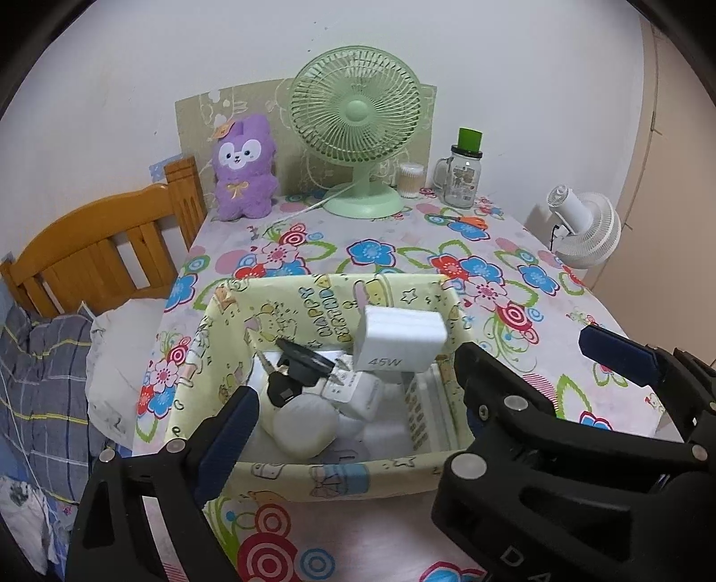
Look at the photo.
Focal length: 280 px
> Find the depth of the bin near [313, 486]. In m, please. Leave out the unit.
0.110
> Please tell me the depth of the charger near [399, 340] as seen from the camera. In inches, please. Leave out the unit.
6.9
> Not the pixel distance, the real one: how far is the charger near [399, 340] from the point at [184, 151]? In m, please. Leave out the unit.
0.626
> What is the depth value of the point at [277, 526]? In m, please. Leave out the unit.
0.160
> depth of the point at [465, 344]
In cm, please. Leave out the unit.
10.2
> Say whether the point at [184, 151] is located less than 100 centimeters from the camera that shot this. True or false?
true
